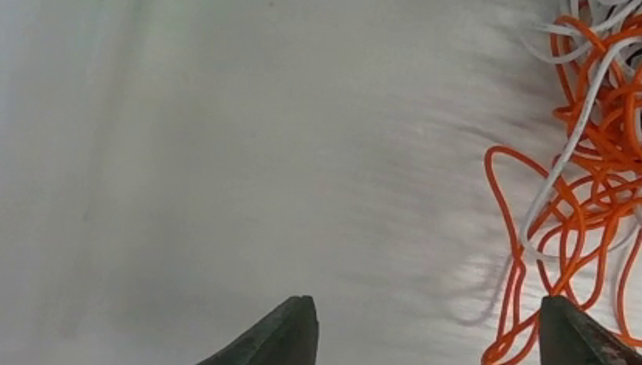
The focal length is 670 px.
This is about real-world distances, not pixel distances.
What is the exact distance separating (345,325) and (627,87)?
0.11 meters

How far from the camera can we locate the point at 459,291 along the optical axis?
0.21 meters

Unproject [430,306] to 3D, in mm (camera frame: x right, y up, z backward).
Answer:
(35, -40, -210)

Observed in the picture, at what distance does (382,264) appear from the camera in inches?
8.23

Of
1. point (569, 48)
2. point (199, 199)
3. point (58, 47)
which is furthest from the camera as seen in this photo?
point (199, 199)

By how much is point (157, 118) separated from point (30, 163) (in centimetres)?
4.3

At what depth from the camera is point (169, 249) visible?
0.21 metres

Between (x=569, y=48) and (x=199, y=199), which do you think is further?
(x=199, y=199)

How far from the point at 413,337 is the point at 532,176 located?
2.52 inches

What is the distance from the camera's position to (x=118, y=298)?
0.702 ft

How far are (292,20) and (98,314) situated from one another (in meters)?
0.11

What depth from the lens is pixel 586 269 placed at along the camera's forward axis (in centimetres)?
20.6

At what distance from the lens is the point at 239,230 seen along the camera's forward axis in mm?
210

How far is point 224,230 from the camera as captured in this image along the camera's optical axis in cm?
21.0

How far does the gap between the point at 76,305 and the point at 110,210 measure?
31 millimetres

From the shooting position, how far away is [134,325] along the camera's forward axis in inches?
8.45

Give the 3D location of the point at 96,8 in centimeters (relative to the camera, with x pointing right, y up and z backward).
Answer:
(-5.2, 4.1, -17.3)

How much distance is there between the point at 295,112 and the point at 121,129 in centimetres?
5.0

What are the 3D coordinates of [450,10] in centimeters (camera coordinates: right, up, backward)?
(3.9, 5.2, -20.1)

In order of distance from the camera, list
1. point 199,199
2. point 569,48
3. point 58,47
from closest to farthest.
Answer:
point 58,47
point 569,48
point 199,199

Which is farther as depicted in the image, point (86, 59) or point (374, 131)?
point (374, 131)

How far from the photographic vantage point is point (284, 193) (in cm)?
20.9

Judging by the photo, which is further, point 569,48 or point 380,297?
point 380,297
